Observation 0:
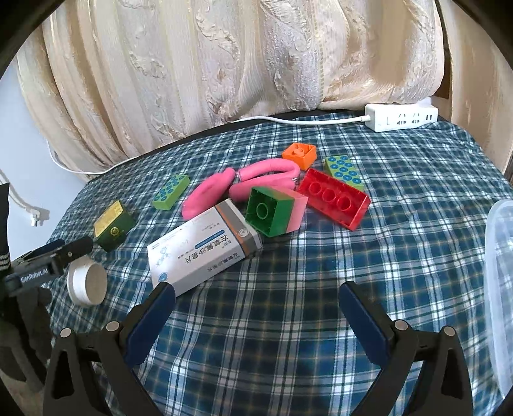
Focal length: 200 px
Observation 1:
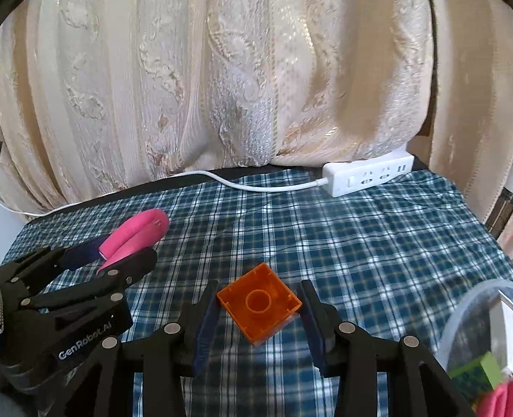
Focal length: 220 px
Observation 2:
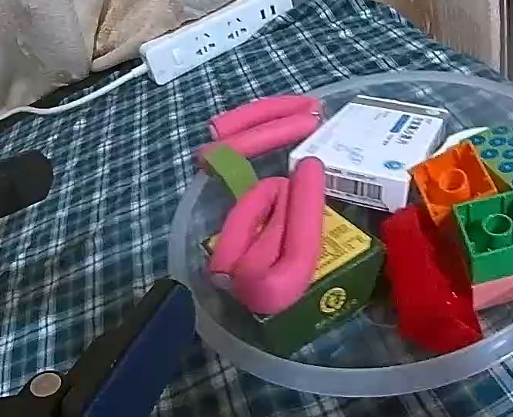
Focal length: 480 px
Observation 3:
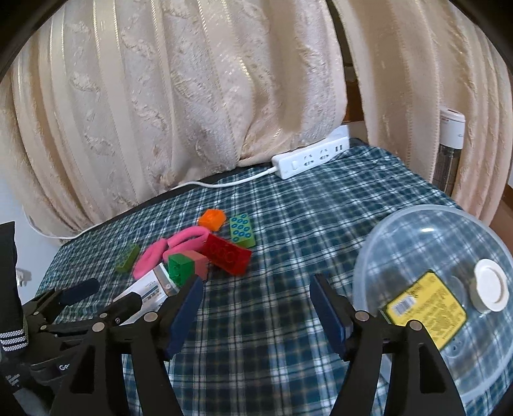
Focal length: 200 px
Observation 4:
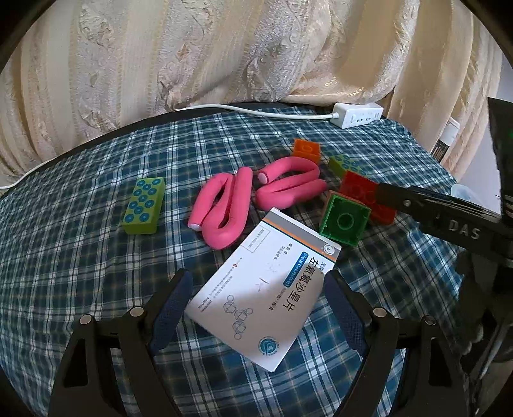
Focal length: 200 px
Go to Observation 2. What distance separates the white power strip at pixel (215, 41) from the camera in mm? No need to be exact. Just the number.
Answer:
505
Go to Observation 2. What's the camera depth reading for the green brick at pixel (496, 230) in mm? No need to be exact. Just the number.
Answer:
181
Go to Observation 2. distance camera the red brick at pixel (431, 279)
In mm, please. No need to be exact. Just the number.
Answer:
175
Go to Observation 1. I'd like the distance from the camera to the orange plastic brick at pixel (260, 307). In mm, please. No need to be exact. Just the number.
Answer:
99
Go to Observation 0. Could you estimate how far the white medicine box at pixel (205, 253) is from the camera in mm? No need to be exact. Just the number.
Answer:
156
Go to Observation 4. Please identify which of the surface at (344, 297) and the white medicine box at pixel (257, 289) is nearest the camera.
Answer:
surface at (344, 297)
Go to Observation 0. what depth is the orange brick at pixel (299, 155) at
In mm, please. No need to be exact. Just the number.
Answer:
232
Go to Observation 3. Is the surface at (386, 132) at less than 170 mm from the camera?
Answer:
No
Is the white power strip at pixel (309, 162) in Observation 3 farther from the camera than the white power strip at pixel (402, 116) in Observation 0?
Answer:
Yes
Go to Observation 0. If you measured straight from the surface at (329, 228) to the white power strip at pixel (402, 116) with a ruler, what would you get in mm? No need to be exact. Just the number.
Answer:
278
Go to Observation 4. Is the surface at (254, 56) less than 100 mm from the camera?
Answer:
No
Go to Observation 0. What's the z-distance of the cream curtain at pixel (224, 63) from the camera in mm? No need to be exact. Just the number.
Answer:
322
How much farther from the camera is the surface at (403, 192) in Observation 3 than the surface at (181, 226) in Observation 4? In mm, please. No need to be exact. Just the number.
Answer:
90
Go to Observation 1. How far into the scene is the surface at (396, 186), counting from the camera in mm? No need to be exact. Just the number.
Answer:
318
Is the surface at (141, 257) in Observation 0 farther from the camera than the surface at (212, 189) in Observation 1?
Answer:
No
